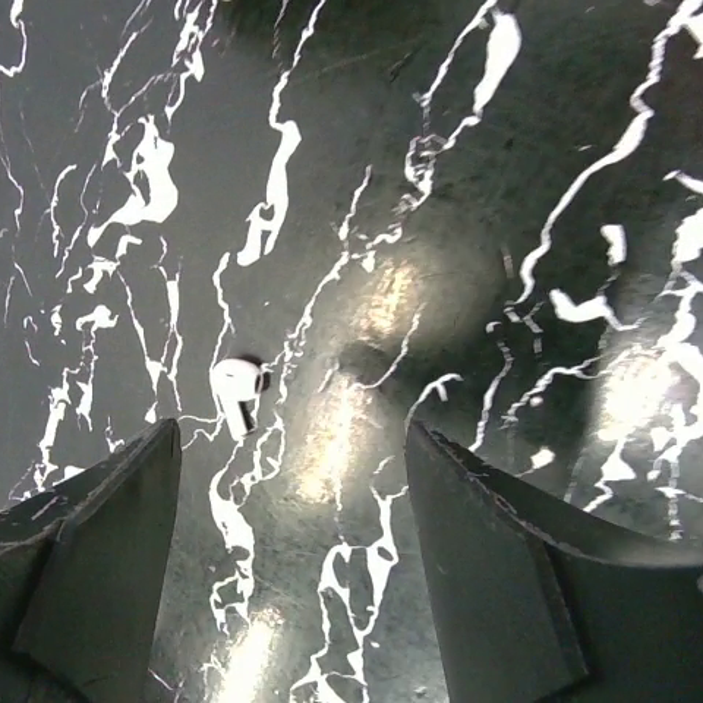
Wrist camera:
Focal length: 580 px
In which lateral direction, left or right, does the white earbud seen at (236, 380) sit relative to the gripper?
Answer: Going by the photo, left.
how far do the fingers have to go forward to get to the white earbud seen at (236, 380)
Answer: Approximately 0.054 metres.
